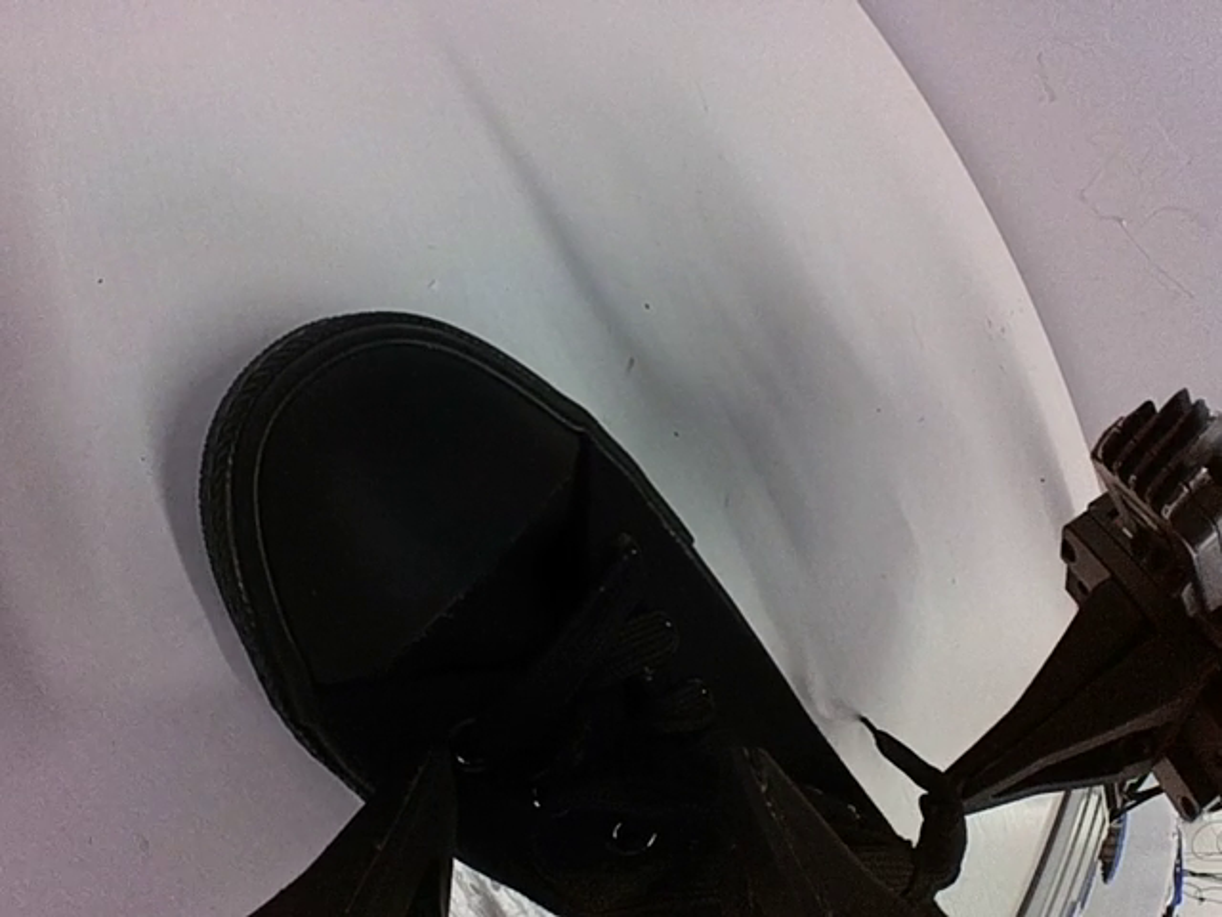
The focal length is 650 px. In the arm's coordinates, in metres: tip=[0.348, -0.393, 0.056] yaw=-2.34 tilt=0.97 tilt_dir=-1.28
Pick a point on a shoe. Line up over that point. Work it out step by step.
Shoe: at (447, 564)
Spot straight below the gripper: (583, 773)
Gap right in the image ≈ -0.024 m
Gap up in the image ≈ 0.032 m
Image right, in the arm's axes = (cos(yaw), sin(yaw)) = (cos(-2.34), sin(-2.34)) = (-0.696, -0.718)
Image up, in the arm's axes = (-sin(yaw), cos(yaw)) = (0.718, -0.696)
Move = gap right × image right + gap up × image up = -0.024 × (-0.696, -0.718) + 0.032 × (0.718, -0.696) = (0.040, -0.005) m
Target = tip + move = (0.348, -0.393) + (0.040, -0.005) = (0.388, -0.398) m
Length of the move = √(0.040² + (-0.005)²) = 0.040 m
Already lined up (within 0.02 m)? 0.040 ≥ 0.02, so no
